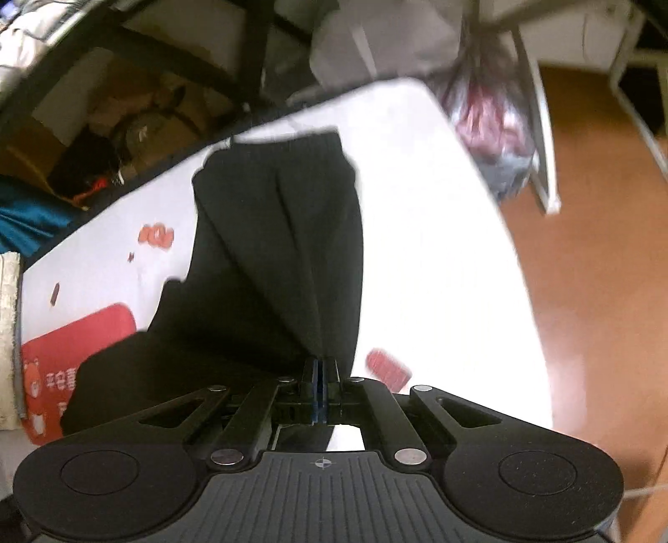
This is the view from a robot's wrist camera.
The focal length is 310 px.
Range to the spot at pixel (380, 372)? Roughly is fine. Don't use digits.
Answer: eighteen centimetres
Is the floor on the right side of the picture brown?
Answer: Yes, it is brown.
Estimate the camera's range to the plastic bag at pixel (493, 138). Roughly is fine. Don't use digits.
Answer: fifty-three centimetres
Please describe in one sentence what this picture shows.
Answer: A black gripper is positioned over a white surface with red printed designs, on which a piece of dark folded fabric lies, with a brown floor and assorted items around it.
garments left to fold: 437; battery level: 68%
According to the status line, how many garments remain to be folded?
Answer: 437 garments
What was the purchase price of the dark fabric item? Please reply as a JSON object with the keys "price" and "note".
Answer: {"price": null, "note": "The price cannot be determined from the photo."}
